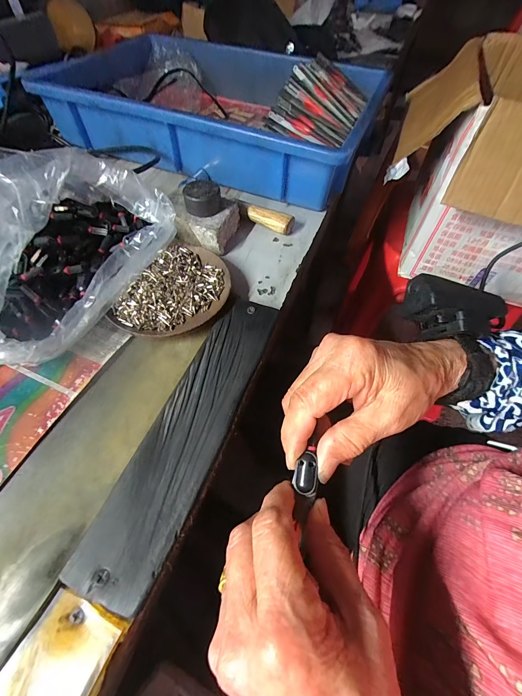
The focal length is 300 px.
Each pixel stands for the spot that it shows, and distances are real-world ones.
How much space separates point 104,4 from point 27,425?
914mm

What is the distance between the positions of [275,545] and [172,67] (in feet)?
2.289

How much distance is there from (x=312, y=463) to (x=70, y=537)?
0.152 meters

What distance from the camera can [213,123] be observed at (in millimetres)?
330

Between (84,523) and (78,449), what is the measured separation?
0.049 meters

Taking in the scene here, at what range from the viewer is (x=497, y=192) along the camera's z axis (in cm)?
33.0

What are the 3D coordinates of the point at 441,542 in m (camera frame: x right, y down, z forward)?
(0.128, 0.138, 0.214)

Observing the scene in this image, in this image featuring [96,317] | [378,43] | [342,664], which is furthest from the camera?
[378,43]

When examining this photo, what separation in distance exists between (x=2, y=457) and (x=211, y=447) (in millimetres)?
142

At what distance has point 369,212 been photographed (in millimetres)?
1106

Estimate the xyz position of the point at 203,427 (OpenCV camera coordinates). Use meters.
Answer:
(-0.041, 0.057, 0.214)

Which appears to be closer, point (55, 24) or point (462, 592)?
point (462, 592)

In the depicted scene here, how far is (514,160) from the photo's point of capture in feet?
1.054

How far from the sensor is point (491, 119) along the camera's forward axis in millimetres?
317

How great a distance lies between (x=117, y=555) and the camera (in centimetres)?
17.1

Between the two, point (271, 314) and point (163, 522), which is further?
point (271, 314)

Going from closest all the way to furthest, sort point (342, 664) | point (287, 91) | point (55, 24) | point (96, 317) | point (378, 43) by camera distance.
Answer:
point (342, 664)
point (96, 317)
point (287, 91)
point (55, 24)
point (378, 43)

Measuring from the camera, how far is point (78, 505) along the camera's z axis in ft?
0.632

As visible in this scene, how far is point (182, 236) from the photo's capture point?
334mm

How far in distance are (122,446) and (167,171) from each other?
37.6 cm

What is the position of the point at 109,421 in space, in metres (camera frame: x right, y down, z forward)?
(-0.112, 0.054, 0.223)

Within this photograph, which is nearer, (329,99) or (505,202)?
(505,202)

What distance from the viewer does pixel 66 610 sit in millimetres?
163
